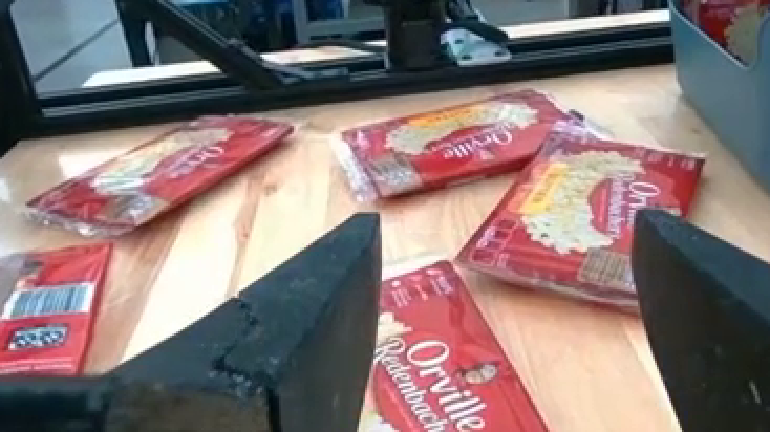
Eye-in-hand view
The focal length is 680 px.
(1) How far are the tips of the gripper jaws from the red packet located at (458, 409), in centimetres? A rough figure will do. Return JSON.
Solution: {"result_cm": 17}
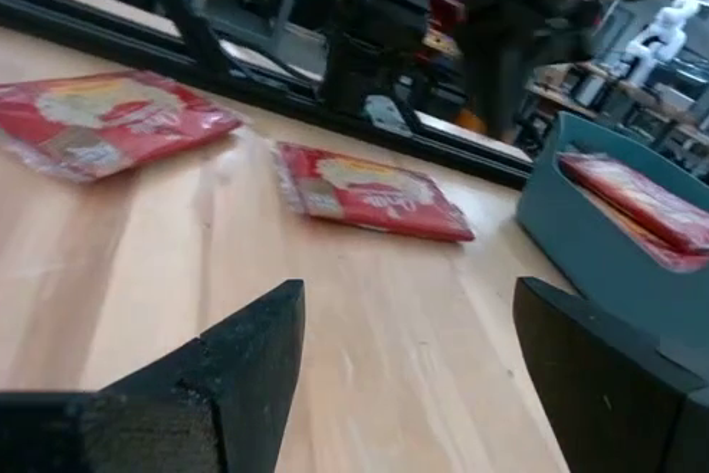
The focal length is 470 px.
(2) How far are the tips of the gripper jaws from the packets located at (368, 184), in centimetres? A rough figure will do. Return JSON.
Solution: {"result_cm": 28}
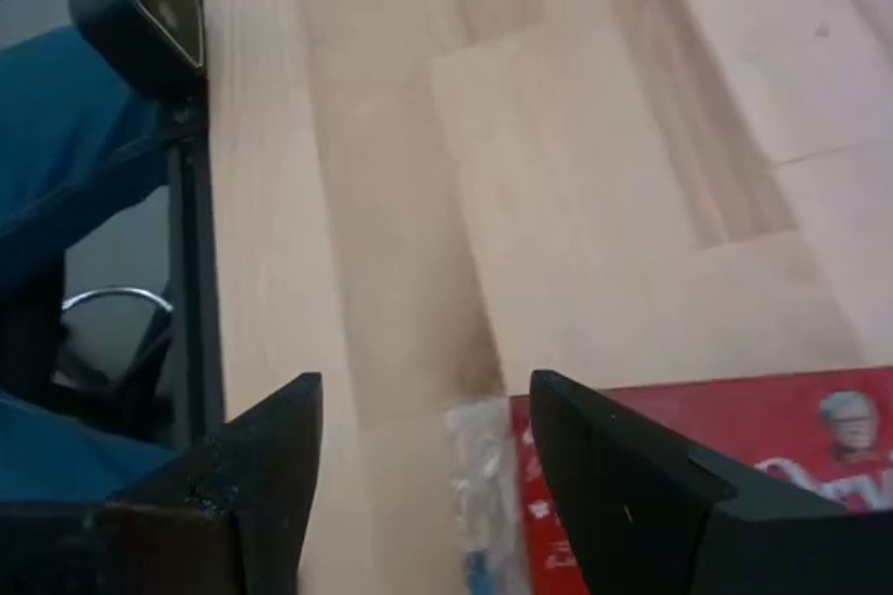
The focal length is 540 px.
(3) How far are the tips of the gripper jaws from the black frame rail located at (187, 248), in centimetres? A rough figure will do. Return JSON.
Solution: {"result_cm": 13}
